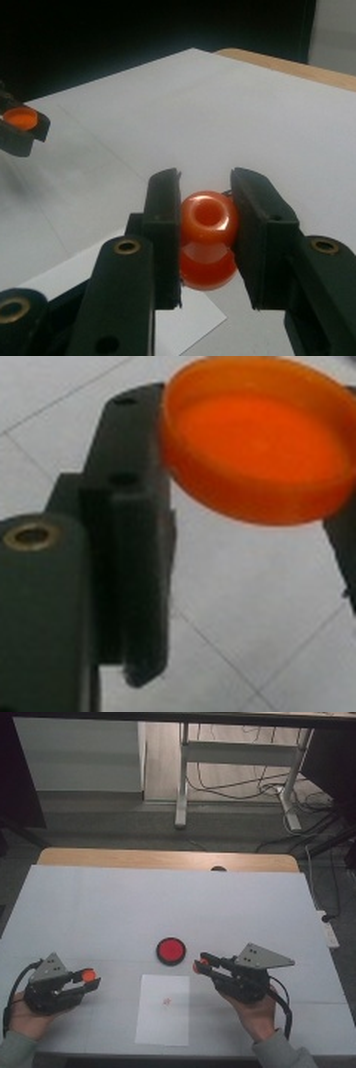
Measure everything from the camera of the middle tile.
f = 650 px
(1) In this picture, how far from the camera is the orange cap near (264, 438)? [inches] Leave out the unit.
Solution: 3.1
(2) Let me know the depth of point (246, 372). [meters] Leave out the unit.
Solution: 0.083
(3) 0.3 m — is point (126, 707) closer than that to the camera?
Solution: Yes
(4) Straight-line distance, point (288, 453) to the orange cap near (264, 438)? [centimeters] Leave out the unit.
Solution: 0.4
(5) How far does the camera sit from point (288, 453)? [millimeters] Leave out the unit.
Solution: 77
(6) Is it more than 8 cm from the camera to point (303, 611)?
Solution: Yes
